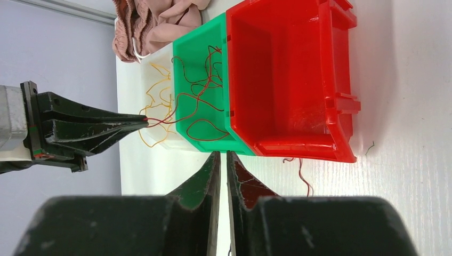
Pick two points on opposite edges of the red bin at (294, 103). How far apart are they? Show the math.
True size: about 12.9 cm
Edge pixels: (229, 83), (349, 79)
Apparent size = sqrt((349 - 229)^2 + (83 - 79)^2) = 120 px
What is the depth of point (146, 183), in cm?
62.8
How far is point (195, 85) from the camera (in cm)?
37.4
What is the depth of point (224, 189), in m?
0.400
